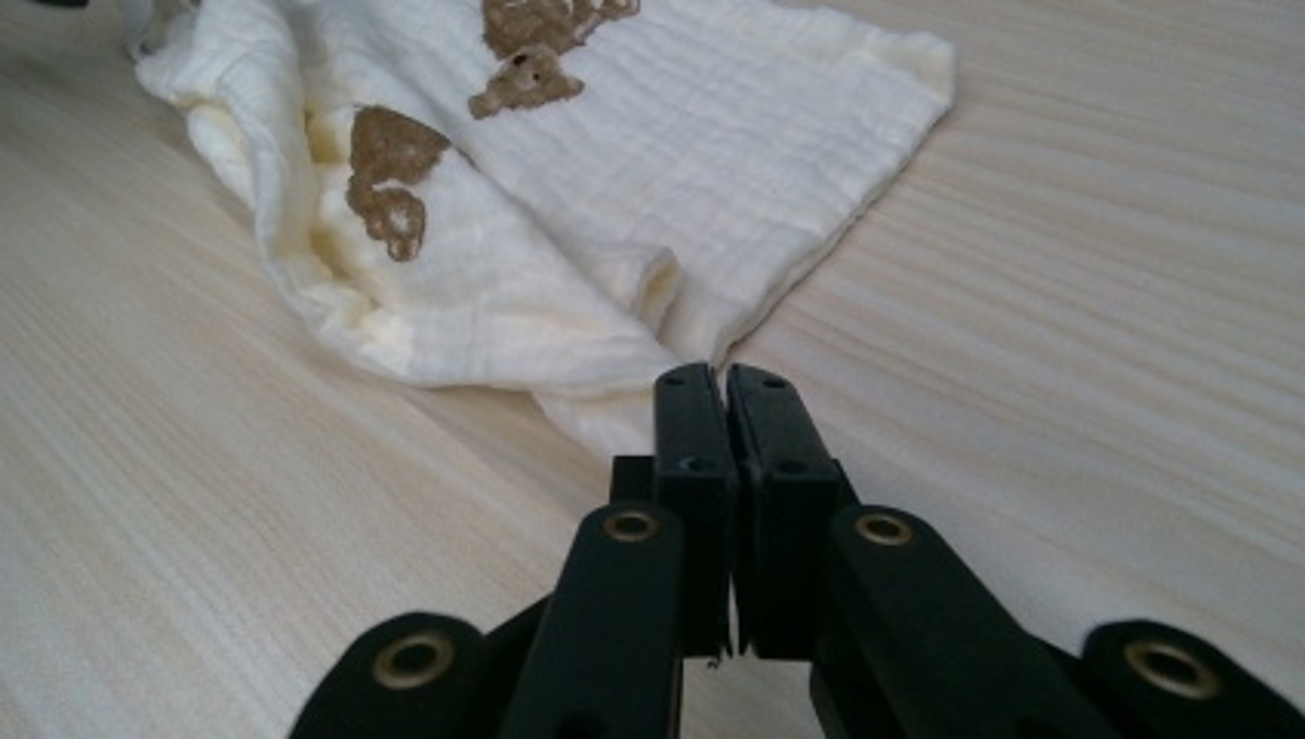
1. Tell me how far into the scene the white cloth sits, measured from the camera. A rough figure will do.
18 centimetres
